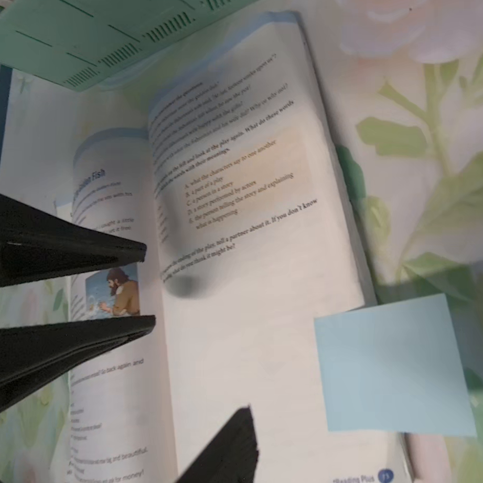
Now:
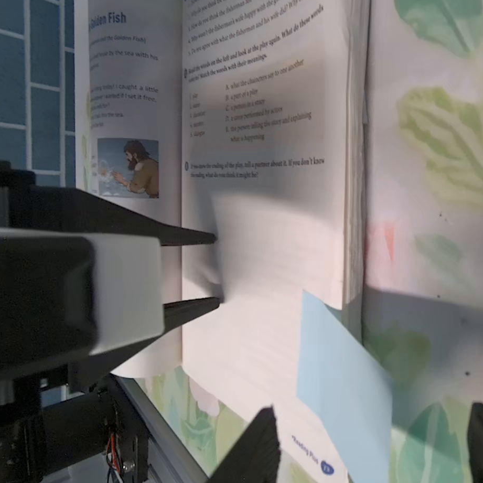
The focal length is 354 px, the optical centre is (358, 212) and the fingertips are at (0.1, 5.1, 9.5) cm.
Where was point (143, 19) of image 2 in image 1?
[118, 168]
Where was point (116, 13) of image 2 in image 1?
[97, 171]
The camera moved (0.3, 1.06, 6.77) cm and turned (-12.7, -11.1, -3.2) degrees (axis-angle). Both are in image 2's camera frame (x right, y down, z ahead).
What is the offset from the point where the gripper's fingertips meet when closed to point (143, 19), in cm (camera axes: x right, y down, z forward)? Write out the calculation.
Match in image 1: (118, 168)
Lens distortion: small, but non-square pixels can throw off triangulation
Estimated depth ~ 22.9 cm
Right of the camera ~ -13.9 cm
Down from the camera ~ -11.7 cm
Offset = (right, down, depth) - fingertips = (-13.9, -11.7, 22.9) - (0.1, 5.1, 9.5) = (-14.0, -16.8, 13.4) cm
Is that point where the fingertips would close? no
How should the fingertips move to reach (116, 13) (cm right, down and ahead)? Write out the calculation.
Match in image 1: (97, 171)
Lens distortion: small, but non-square pixels can throw off triangulation
Estimated depth ~ 22.6 cm
Right of the camera ~ -15.5 cm
Down from the camera ~ -11.9 cm
Offset = (right, down, depth) - fingertips = (-15.5, -11.9, 22.6) - (0.1, 5.1, 9.5) = (-15.6, -17.0, 13.1) cm
Is that point where the fingertips would close? no
